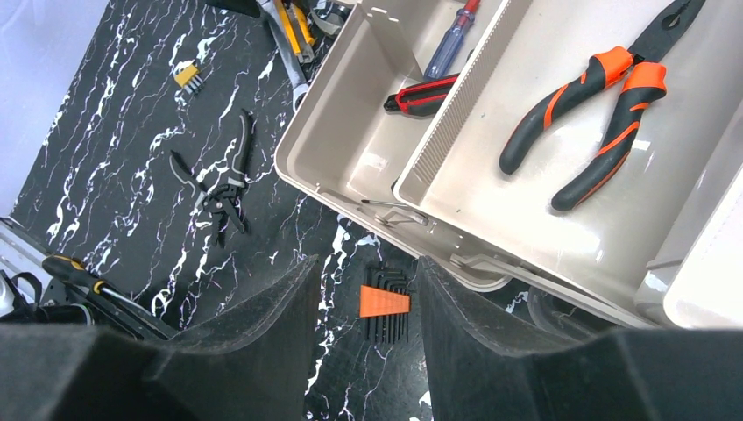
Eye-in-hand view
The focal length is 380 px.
left or right the tool kit near (320, 153): Left.
fingertips to the tool kit near (320, 153) along approach axis: 19.4 cm.
